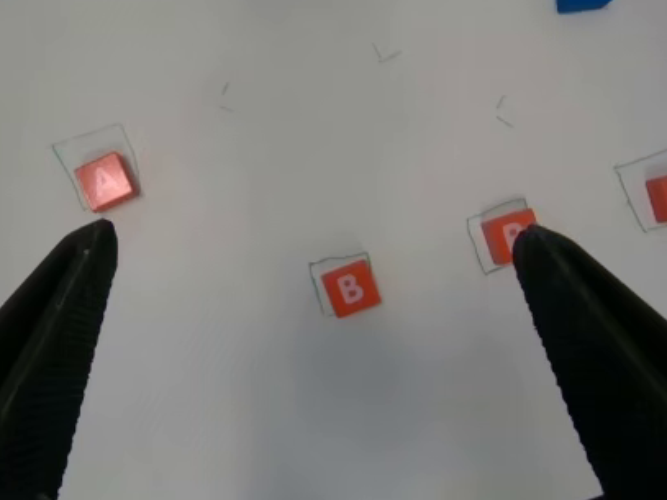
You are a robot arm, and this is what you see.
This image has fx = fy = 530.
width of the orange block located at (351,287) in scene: 1.2in.
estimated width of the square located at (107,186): 1.3in.
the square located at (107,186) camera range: 13.4in.
